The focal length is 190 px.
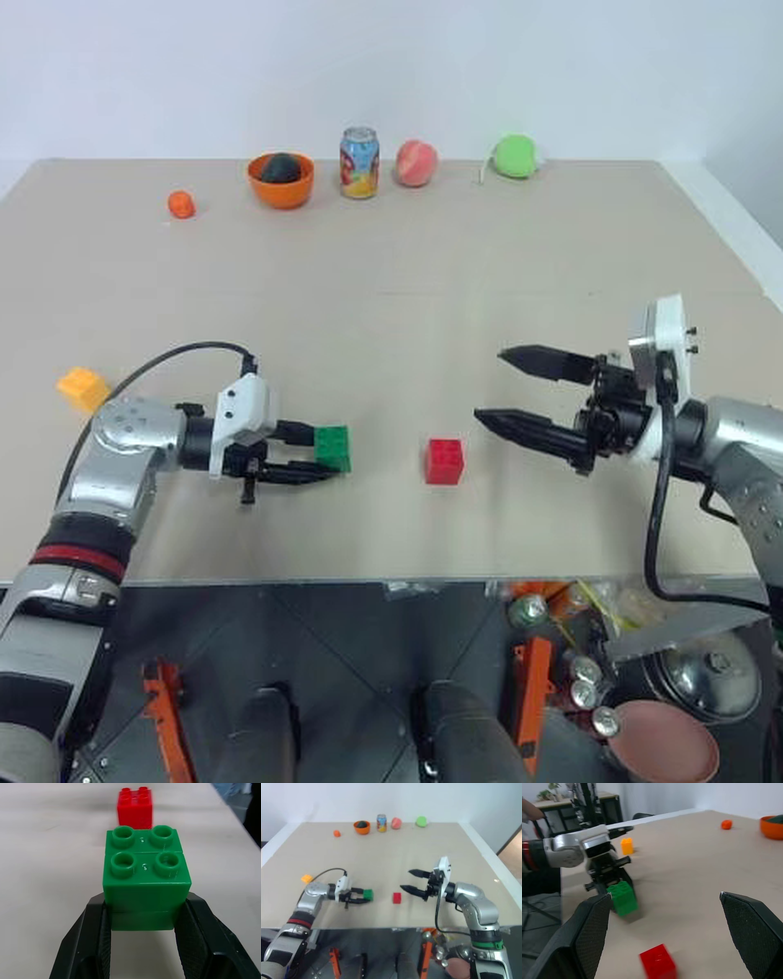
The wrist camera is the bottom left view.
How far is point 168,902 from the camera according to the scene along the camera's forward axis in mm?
79

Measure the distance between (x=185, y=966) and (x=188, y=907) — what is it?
2.4 cm

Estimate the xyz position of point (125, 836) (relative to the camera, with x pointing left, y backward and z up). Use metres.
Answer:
(0.002, -0.092, 0.021)

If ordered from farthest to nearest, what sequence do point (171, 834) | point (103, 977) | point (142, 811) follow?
point (142, 811), point (171, 834), point (103, 977)

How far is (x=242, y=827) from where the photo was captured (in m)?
0.198

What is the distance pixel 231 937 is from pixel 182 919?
0.071 ft

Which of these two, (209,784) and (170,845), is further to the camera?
(209,784)

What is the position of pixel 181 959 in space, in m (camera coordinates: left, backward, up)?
(-0.022, -0.080, -0.034)

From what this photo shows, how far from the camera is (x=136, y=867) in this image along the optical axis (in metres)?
0.078

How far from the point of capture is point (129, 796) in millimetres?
168

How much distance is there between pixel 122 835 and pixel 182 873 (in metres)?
0.035

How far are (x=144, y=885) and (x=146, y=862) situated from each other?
0.039ft

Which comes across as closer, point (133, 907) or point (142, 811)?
point (133, 907)

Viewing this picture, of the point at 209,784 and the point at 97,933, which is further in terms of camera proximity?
the point at 209,784

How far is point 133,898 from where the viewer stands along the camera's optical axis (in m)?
0.077

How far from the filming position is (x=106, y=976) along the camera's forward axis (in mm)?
67

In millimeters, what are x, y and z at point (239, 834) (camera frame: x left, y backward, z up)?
(-109, -193, 47)

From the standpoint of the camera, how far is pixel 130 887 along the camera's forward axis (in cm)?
7.3

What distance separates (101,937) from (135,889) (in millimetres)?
23

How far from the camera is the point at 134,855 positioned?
7.8 cm

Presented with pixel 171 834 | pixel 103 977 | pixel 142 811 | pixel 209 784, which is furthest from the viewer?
pixel 209 784

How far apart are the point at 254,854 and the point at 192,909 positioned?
13.2cm

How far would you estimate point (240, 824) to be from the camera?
0.203 metres
